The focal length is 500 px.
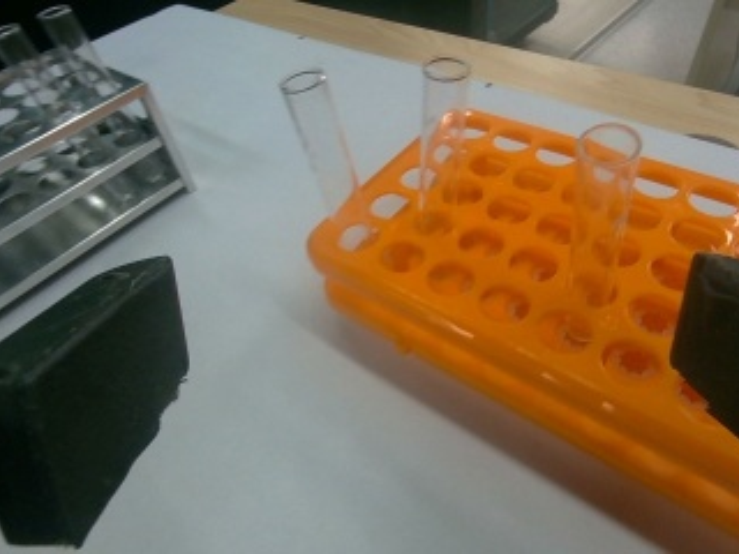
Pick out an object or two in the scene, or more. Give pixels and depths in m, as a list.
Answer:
- rack (550,303): 0.173 m

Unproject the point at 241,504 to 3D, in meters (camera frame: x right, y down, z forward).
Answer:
(-0.048, 0.085, 0.190)

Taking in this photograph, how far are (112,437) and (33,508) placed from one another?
0.01m

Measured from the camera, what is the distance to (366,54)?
1.407 feet

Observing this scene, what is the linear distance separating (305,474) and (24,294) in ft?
0.65

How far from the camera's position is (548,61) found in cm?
42.6

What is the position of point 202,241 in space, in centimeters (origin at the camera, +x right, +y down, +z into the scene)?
(-9.6, -2.1, 29.4)

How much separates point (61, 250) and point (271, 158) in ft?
0.45

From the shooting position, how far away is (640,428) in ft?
0.48

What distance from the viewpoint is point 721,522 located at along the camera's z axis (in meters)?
0.15

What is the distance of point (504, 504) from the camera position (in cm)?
17.7

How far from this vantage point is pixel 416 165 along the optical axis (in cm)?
23.6

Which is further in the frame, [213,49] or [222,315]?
[213,49]

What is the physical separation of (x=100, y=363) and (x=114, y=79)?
26.8 centimetres

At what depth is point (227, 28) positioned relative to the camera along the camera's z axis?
502 millimetres

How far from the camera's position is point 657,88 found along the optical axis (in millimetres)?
379

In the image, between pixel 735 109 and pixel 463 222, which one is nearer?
pixel 463 222

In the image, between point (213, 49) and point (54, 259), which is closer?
point (54, 259)
